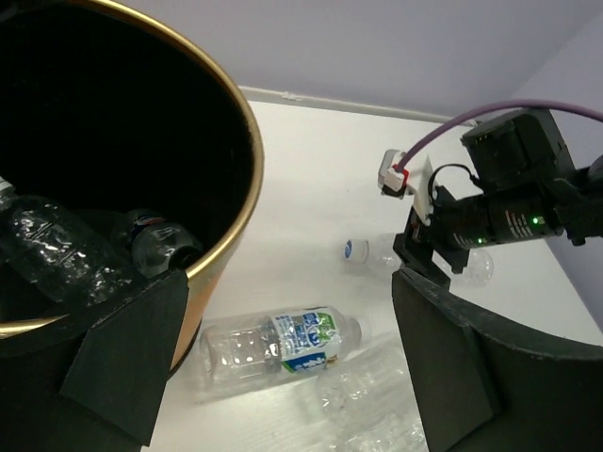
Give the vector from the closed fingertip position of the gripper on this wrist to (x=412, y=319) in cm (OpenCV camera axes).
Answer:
(4.3, 1.4, -2.4)

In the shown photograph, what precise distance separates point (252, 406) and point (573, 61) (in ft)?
2.99

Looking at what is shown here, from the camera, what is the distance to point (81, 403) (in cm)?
7.8

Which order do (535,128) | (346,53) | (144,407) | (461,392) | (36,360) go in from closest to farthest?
(36,360) → (461,392) → (144,407) → (535,128) → (346,53)

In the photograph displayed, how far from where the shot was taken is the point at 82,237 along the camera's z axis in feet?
1.02

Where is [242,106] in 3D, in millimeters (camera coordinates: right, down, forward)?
(-40, -82, 241)

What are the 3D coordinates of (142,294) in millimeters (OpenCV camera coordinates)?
(-48, 19, 110)

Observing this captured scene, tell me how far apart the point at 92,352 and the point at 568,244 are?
937mm

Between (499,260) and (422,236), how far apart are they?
0.38m

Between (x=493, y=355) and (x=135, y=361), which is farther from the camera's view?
(x=135, y=361)

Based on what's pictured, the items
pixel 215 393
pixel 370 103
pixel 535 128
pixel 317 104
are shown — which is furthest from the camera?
pixel 370 103

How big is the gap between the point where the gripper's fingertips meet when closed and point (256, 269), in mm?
329

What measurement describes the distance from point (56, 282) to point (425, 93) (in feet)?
2.58

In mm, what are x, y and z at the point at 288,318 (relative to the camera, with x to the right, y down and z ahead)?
(-16, 92, 390)

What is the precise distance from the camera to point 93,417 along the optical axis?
83 millimetres

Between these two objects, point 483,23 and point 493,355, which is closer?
point 493,355

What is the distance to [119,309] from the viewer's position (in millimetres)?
97

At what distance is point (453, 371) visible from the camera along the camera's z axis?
9.1 cm

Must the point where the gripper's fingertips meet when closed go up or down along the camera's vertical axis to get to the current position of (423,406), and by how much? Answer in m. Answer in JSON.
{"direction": "down", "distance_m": 0.038}

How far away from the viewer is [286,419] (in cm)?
39.6

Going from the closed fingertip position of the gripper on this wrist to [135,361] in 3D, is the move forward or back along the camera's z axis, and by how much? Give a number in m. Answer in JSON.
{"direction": "back", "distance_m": 0.047}

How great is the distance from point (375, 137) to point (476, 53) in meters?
0.28

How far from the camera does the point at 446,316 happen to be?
0.10m

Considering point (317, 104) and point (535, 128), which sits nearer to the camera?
point (535, 128)

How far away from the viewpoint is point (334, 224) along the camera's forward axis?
22.21 inches

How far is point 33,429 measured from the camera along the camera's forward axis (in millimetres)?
66

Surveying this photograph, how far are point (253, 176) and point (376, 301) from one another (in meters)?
0.36
